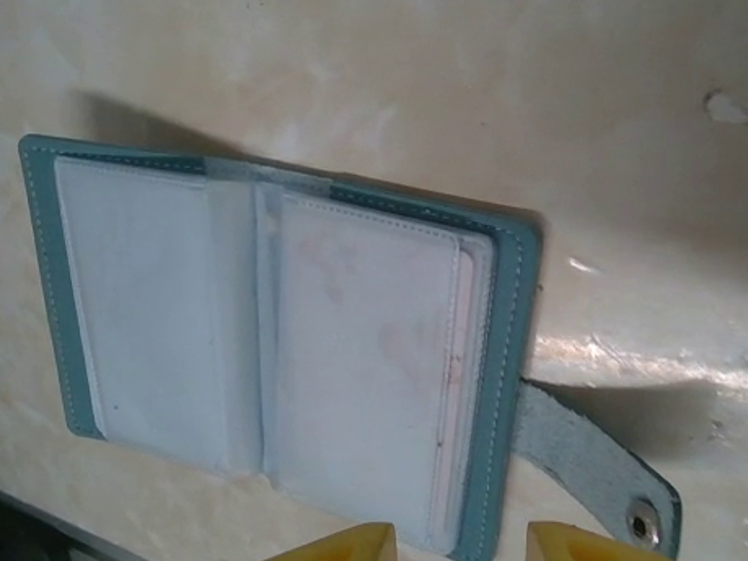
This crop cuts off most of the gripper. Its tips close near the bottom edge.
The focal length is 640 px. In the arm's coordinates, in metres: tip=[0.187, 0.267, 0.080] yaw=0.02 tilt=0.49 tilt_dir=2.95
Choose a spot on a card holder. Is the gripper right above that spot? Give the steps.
Card holder: at (157, 304)
Going straight down, the gripper lands at: (599, 367)
Error right in the image ~ -0.128 m
Error up in the image ~ 0.003 m
Image right, in the arm's axes = (cos(yaw), sin(yaw)) = (cos(0.02), sin(0.02)) = (1.000, 0.020)
Image up, in the arm's axes = (-sin(yaw), cos(yaw)) = (-0.020, 1.000)
Move = error right * image right + error up * image up = -0.128 * (1.000, 0.020) + 0.003 * (-0.020, 1.000) = (-0.128, 0.000) m
New position = tip + move = (0.187, 0.267) + (-0.128, 0.000) = (0.059, 0.267) m
Distance to move = sqrt((-0.128)**2 + 0.000**2) = 0.128 m
Lined up (within 0.02 m)? 0.128 >= 0.02, so no
